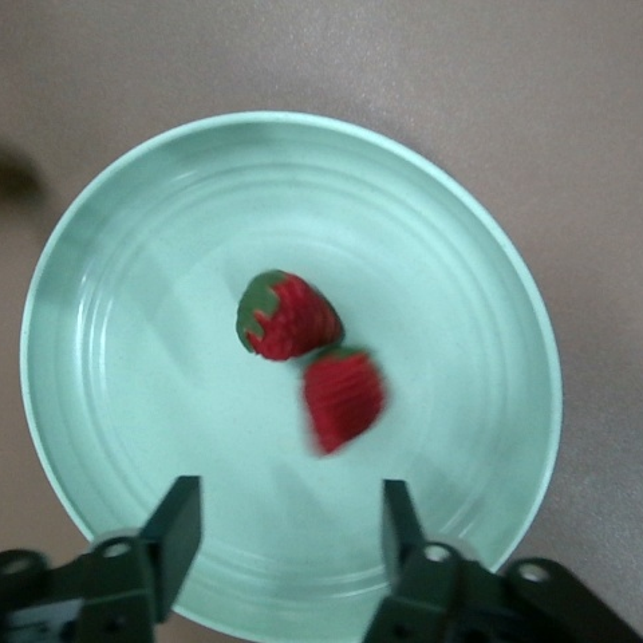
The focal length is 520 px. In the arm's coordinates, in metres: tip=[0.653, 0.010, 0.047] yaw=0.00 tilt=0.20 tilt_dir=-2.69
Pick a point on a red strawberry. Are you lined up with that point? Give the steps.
Red strawberry: at (287, 320)
Spot straight below the gripper: (316, 464)
Gap right in the image ≈ -0.004 m
Gap up in the image ≈ 0.062 m
Image right, in the arm's axes = (cos(yaw), sin(yaw)) = (cos(0.00), sin(0.00)) = (1.000, 0.000)
Image up, in the arm's axes = (-sin(yaw), cos(yaw)) = (0.000, 1.000)
Move = gap right × image right + gap up × image up = -0.004 × (1.000, 0.000) + 0.062 × (0.000, 1.000) = (-0.004, 0.062) m
Goal = tip + move = (0.653, 0.010) + (-0.004, 0.062) = (0.649, 0.072) m
Distance to move = √((-0.004)² + 0.062²) = 0.062 m
Lined up (within 0.02 m)? 0.062 ≥ 0.02, so no
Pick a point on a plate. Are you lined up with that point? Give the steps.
Plate: at (145, 391)
Spot straight below the gripper: (316, 464)
Gap right in the image ≈ -0.072 m
Gap up in the image ≈ 0.027 m
Image right, in the arm's axes = (cos(yaw), sin(yaw)) = (cos(0.00), sin(0.00)) = (1.000, 0.000)
Image up, in the arm's axes = (-sin(yaw), cos(yaw)) = (0.000, 1.000)
Move = gap right × image right + gap up × image up = -0.072 × (1.000, 0.000) + 0.027 × (0.000, 1.000) = (-0.072, 0.027) m
Goal = tip + move = (0.653, 0.010) + (-0.072, 0.027) = (0.581, 0.037) m
Distance to move = √((-0.072)² + 0.027²) = 0.077 m
Lined up (within 0.02 m)? 0.077 ≥ 0.02, so no
